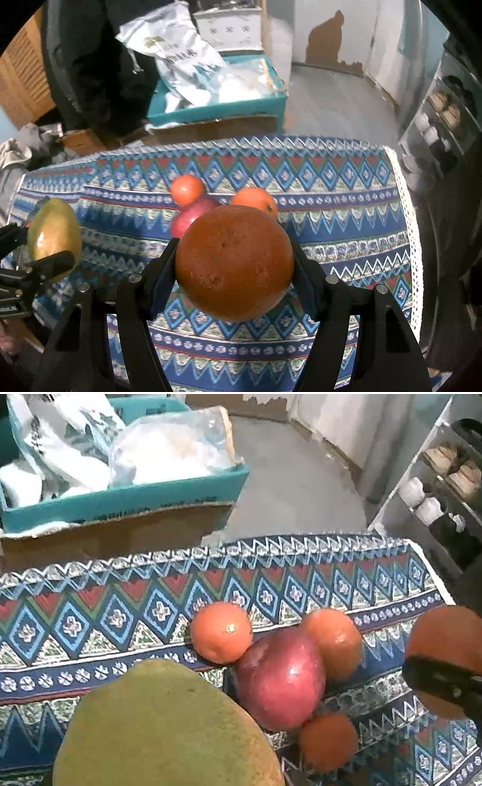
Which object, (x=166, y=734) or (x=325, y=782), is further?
(x=325, y=782)

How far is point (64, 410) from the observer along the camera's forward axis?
0.379m

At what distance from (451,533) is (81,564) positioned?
3.586ft

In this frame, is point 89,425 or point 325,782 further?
point 89,425

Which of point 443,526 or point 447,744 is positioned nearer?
point 447,744

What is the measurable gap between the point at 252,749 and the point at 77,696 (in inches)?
7.08

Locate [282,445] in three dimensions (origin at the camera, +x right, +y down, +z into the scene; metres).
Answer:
(0.209, -0.658, 1.547)

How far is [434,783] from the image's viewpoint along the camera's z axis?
0.285 meters

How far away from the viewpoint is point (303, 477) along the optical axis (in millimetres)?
1393

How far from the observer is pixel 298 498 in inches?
49.41

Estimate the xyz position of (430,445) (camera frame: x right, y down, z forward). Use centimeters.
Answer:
(62.2, -49.9, 99.6)

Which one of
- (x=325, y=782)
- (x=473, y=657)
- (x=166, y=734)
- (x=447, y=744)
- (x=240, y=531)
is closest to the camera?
(x=166, y=734)

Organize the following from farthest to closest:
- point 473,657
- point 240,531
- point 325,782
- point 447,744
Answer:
1. point 240,531
2. point 447,744
3. point 325,782
4. point 473,657

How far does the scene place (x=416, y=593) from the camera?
44.2 centimetres

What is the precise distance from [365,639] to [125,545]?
0.334m

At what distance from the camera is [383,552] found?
448mm

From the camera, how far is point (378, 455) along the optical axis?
53.53 inches

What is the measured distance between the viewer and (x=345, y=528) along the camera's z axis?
48.97 inches

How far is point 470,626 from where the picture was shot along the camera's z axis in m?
0.170

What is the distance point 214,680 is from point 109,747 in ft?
0.672

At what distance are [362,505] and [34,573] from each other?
138.7 cm

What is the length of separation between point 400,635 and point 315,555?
135 millimetres

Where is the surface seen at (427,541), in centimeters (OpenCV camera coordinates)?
(62.5, -19.5, 109.3)
